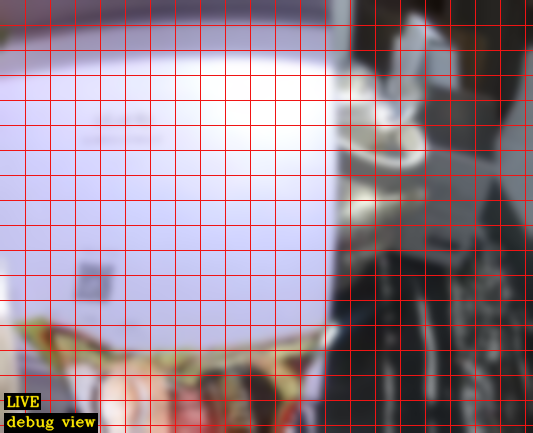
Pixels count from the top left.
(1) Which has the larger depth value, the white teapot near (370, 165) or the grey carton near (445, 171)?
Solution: the grey carton
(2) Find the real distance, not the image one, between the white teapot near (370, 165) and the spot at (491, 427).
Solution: approx. 7.4 inches
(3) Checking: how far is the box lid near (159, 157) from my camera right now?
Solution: approx. 8.2 inches
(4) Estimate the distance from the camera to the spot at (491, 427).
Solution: approx. 9.0 inches
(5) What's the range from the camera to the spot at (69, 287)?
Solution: approx. 7.3 inches
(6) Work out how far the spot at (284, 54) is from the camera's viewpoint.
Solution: approx. 9.0 inches
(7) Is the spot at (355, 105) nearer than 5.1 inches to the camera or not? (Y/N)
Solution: N
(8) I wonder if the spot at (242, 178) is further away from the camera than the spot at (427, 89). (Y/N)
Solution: N
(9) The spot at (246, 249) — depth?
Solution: approx. 7.6 inches
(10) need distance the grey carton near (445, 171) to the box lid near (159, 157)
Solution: approx. 8.5 inches
